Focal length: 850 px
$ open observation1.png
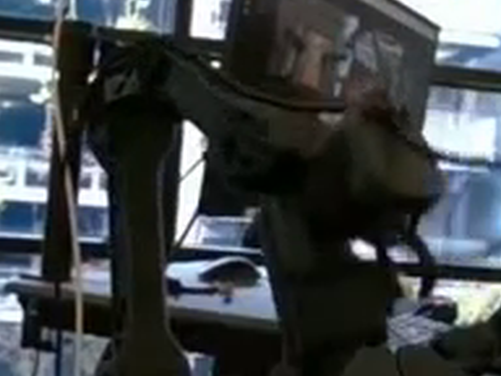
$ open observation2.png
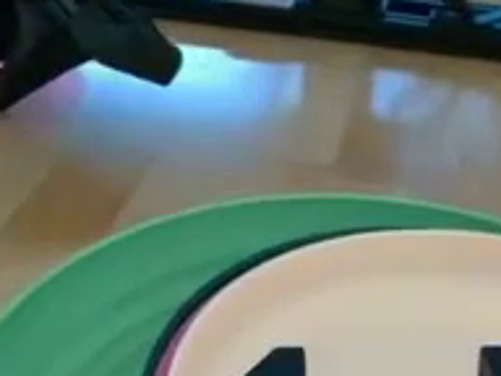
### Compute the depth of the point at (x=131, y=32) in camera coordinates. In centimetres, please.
approximately 42.2 centimetres

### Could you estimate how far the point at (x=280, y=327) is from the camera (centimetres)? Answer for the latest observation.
approximately 27.2 centimetres

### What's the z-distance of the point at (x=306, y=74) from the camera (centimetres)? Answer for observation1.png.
approximately 116.9 centimetres

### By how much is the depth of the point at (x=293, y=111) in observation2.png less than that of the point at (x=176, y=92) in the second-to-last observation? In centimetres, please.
18.6 centimetres

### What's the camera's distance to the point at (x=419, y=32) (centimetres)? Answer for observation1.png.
approximately 145.6 centimetres

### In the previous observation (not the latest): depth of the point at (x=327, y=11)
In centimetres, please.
approximately 119.6 centimetres

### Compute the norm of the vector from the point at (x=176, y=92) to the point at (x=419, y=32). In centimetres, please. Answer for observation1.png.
approximately 84.8 centimetres

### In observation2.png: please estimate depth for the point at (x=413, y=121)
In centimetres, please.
approximately 51.7 centimetres

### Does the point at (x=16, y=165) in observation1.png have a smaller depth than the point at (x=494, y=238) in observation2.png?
no

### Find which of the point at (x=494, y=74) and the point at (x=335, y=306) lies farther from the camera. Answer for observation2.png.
the point at (x=494, y=74)

